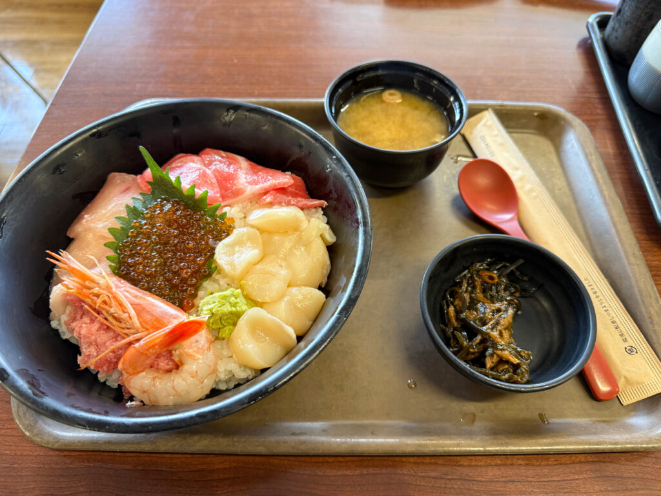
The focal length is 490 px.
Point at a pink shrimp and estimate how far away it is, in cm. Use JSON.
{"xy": [116, 298], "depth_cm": 25.0}
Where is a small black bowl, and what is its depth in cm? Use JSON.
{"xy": [538, 316], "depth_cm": 28.2}
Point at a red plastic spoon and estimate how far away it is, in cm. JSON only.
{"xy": [504, 216], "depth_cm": 32.5}
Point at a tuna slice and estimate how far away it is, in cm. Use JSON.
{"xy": [234, 180], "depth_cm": 29.5}
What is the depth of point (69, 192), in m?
0.28
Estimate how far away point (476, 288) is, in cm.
27.8
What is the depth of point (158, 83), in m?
0.42
